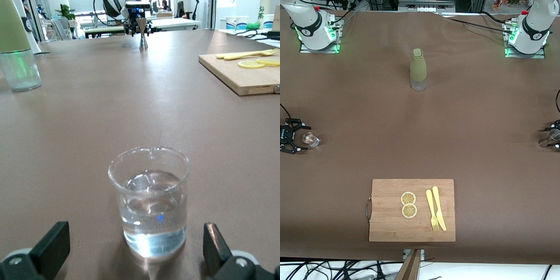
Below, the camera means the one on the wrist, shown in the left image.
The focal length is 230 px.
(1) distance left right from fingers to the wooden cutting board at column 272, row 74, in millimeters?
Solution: Right 243 mm.
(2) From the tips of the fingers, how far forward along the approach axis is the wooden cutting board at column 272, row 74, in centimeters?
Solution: 29.9 cm.
